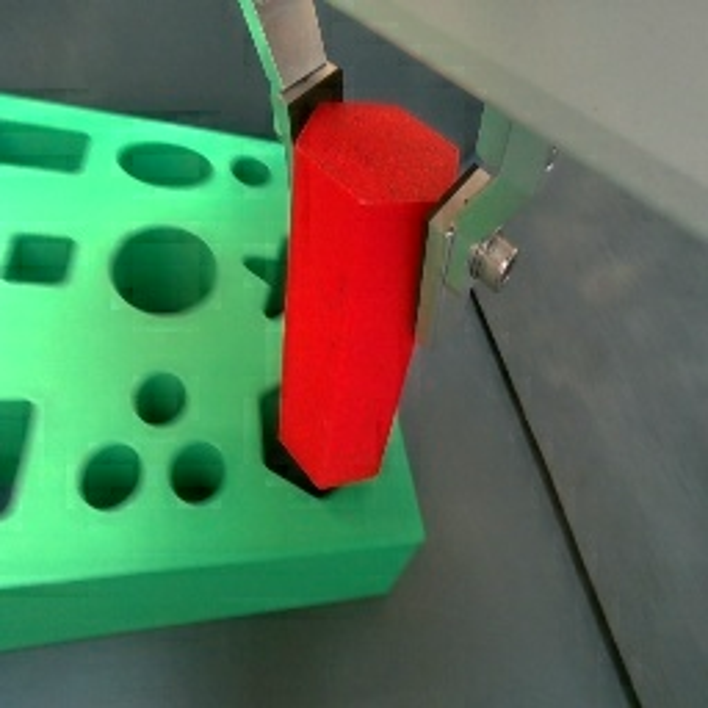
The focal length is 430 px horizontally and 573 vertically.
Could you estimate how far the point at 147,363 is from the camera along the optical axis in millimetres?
193

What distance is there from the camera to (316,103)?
0.13 m

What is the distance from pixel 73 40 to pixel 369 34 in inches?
8.85

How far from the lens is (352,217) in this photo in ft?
0.37

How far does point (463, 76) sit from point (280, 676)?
0.19m

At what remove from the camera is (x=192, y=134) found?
0.29 meters

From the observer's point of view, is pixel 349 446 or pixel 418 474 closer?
pixel 349 446

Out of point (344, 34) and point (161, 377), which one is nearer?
point (161, 377)

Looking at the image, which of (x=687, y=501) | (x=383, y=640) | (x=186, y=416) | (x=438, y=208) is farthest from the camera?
(x=687, y=501)

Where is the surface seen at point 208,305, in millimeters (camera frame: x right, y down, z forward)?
(-70, -18, 219)

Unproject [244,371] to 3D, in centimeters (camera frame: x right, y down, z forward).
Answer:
(-4.8, 0.7, 20.5)

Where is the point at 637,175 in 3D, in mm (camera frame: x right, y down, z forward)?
(44, -20, 64)

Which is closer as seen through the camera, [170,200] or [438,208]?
[438,208]

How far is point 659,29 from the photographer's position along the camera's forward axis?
0.06 m

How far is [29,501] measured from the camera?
0.497 ft

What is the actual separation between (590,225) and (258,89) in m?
0.27

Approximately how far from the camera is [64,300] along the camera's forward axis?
0.650ft

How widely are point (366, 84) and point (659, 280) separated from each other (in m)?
0.25

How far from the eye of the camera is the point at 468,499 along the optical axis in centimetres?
26.2

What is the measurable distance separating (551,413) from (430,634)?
0.14 meters

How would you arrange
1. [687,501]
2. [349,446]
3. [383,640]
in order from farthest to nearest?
[687,501]
[383,640]
[349,446]

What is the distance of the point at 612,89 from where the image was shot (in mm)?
62

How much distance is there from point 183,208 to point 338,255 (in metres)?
0.17
